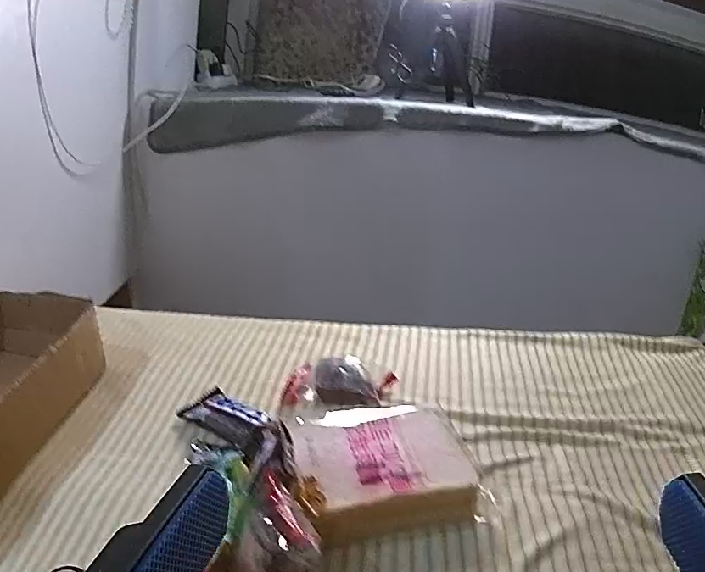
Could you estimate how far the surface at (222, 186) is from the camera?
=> About 88.7cm
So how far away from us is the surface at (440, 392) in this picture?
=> About 40.5cm
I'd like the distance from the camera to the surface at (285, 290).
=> About 95.2cm
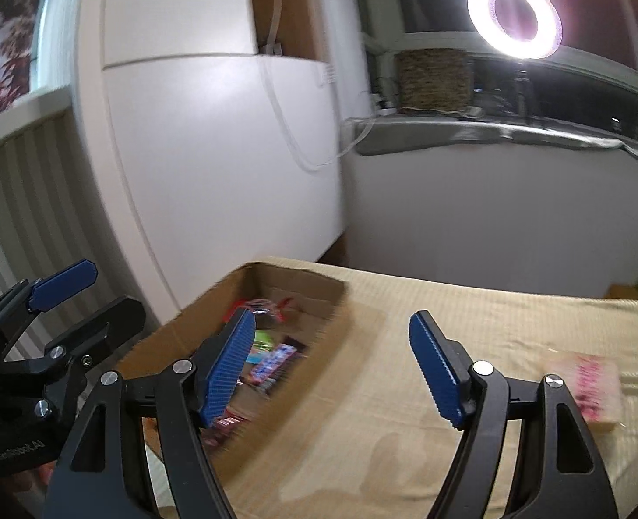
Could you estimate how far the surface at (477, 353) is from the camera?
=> About 24.3cm
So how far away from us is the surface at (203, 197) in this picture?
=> About 38.4cm
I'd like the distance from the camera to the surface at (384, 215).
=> About 78.9cm
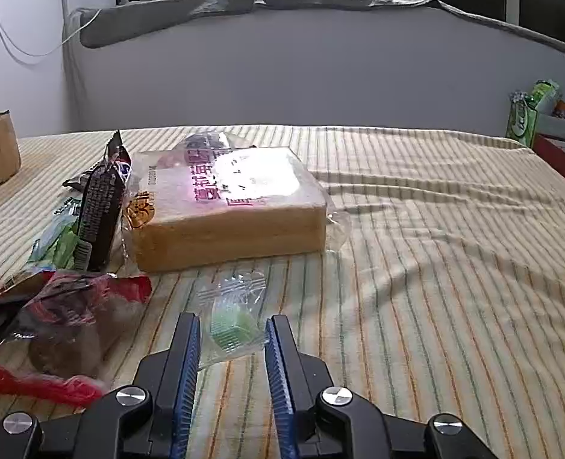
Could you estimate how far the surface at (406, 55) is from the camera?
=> About 72.9cm
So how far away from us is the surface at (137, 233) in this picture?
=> About 16.8cm
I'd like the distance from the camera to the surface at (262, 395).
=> About 12.8cm
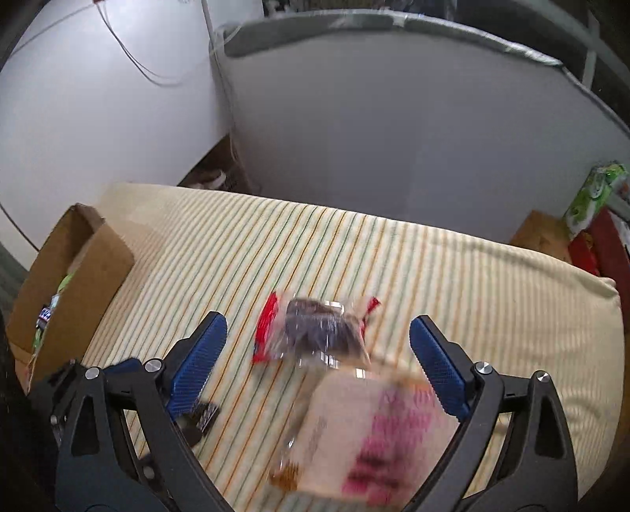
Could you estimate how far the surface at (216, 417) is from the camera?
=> About 12.6cm
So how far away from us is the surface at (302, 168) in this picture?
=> About 71.2cm
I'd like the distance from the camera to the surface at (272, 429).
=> About 12.2cm
